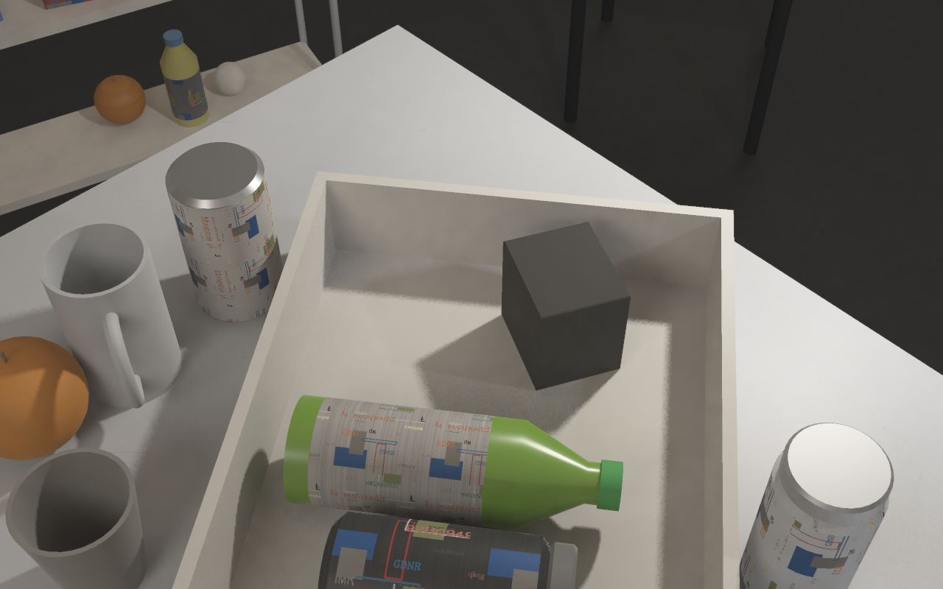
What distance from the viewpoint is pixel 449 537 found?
0.630 m

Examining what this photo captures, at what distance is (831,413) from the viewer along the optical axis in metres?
0.775

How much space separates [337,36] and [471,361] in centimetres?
121.9

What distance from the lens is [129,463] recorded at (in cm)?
75.0

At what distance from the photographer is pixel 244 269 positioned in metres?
0.790

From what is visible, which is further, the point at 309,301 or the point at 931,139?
the point at 931,139

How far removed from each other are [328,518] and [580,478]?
0.163 meters

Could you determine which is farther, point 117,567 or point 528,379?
point 528,379

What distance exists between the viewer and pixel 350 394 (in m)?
0.784

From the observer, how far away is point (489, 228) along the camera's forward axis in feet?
2.745

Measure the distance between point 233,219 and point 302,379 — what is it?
12.2 cm

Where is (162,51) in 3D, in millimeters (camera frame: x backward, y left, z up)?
(-2590, 704, 554)

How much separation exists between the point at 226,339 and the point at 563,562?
12.72 inches

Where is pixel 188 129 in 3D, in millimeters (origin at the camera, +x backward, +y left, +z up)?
(-1932, 480, 281)

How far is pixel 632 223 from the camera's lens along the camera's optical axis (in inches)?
31.98

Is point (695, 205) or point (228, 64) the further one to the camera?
point (695, 205)

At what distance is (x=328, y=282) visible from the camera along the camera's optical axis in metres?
0.854
